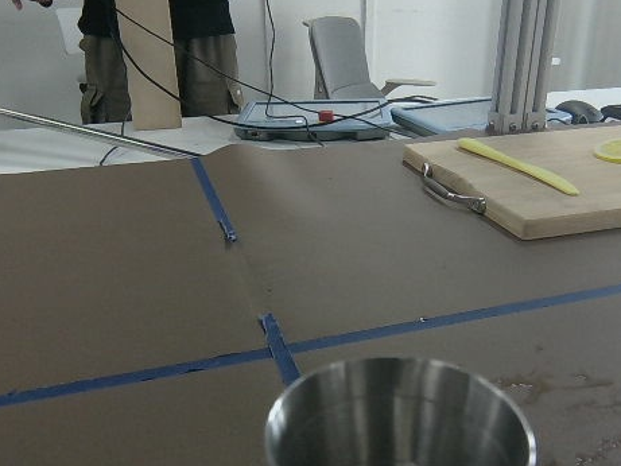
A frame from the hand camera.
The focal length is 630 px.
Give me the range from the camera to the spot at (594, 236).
~48 cm.
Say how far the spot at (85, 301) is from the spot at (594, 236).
~38 cm.
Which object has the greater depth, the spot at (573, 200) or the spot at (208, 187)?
The spot at (208, 187).
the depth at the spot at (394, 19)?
~270 cm.
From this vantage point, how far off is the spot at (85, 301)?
~41 cm.
